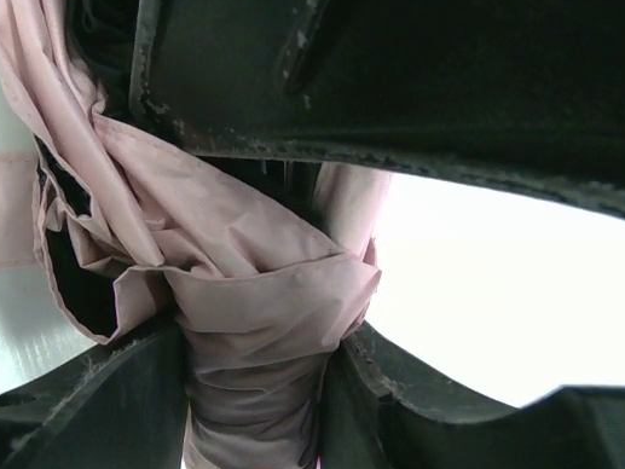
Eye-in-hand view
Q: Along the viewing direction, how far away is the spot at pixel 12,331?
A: Depth: 13.1 centimeters.
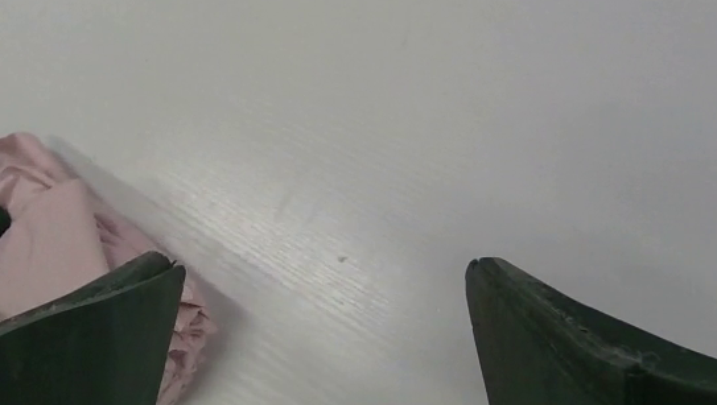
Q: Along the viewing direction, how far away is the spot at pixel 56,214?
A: Depth: 26.2 centimeters.
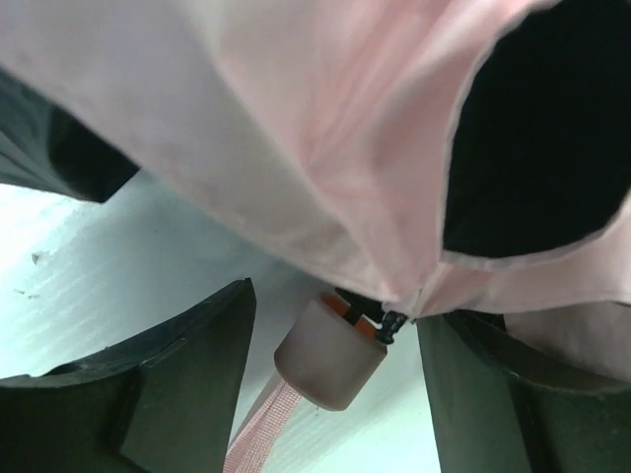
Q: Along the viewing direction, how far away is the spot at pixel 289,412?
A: Depth: 16.9 centimeters.
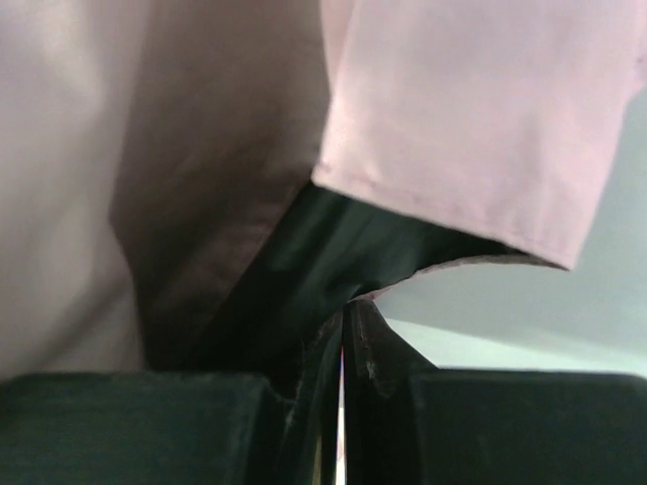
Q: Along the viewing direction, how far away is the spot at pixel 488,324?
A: Depth: 13.6 centimeters.
